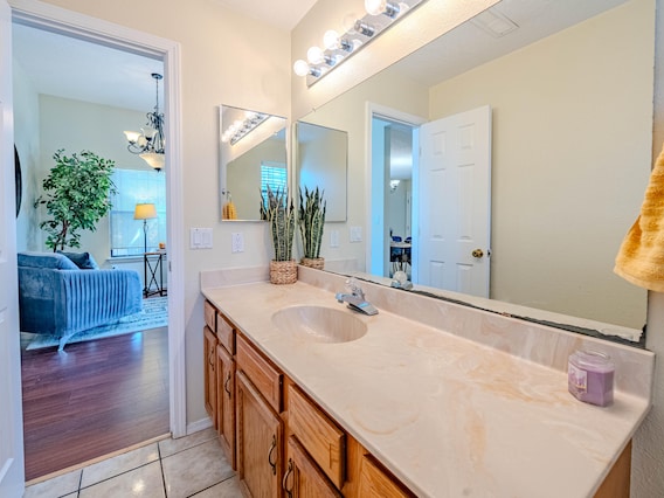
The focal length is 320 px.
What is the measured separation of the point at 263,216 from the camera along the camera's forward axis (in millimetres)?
2083

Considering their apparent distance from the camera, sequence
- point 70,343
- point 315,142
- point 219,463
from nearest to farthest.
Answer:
point 219,463 < point 315,142 < point 70,343

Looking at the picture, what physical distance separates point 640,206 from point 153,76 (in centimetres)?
452

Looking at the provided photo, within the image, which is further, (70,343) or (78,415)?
(70,343)

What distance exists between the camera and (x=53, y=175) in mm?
4217

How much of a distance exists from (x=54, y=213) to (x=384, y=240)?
4.61 m

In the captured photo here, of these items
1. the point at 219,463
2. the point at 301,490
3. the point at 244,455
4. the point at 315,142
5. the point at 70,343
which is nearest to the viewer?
the point at 301,490

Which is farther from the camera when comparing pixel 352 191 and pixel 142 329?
pixel 142 329

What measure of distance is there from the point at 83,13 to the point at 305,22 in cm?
112

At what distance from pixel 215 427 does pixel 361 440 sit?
4.72ft

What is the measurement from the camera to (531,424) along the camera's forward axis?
61 cm

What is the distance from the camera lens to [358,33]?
5.26 ft

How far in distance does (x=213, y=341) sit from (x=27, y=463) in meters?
1.12

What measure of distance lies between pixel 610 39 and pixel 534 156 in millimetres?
298

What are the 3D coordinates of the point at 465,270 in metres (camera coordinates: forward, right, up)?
(1.13, 0.48, -0.08)

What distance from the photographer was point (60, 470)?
1647 mm

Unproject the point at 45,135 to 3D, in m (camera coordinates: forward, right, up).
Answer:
(4.49, -3.85, 1.54)

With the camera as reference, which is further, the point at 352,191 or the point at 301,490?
the point at 352,191

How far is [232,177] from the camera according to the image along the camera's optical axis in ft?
6.52

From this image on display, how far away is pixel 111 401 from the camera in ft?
7.46

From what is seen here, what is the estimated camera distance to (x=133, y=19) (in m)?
1.68

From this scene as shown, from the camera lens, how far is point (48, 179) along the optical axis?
4248 mm

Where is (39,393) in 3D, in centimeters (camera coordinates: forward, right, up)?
(238, -208, -103)
